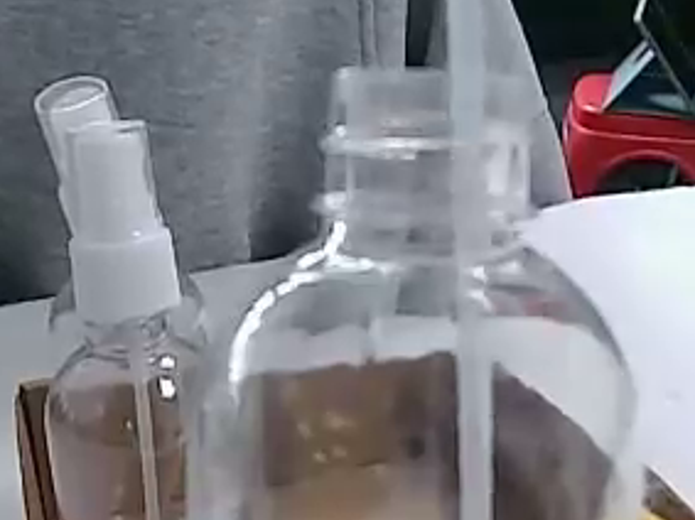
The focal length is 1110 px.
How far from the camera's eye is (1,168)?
0.479 meters

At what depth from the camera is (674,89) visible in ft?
5.992

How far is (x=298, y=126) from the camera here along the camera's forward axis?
0.535 meters

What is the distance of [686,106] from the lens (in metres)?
1.800

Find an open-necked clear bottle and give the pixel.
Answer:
[406, 516]

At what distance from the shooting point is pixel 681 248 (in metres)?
0.548

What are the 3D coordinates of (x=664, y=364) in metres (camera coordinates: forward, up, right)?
(0.452, -0.043, 0.130)

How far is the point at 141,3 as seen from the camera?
46.4 centimetres

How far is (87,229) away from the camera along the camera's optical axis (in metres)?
0.271

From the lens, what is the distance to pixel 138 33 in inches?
18.48
